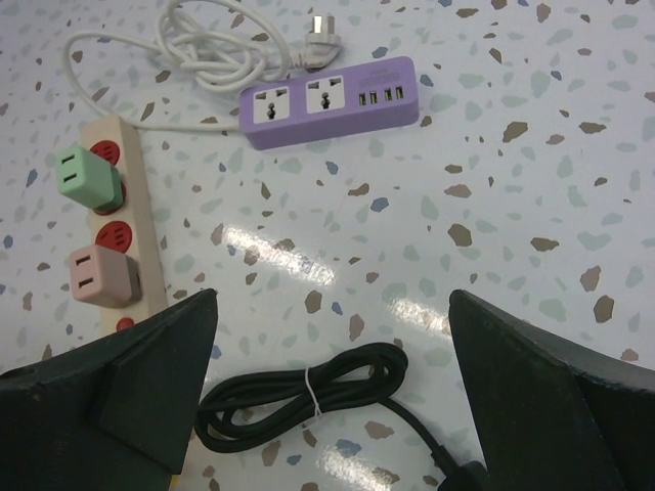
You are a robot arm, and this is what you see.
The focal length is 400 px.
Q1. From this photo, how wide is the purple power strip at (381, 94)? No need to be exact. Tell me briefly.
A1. It measures about 2 inches.

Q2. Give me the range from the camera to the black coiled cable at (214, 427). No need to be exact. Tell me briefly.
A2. Somewhere near 12 inches.

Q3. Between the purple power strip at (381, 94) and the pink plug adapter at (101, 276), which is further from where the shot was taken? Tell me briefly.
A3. It's the purple power strip.

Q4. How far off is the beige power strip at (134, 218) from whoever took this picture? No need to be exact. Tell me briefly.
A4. Estimated at 14 inches.

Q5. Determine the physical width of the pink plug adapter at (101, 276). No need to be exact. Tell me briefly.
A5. 2 inches wide.

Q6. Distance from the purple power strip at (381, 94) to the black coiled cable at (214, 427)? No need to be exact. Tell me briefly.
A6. The distance is about 12 inches.

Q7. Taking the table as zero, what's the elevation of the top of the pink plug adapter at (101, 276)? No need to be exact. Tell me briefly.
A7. It reaches 3 inches.

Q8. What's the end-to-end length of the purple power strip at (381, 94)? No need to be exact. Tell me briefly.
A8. About 6 inches.

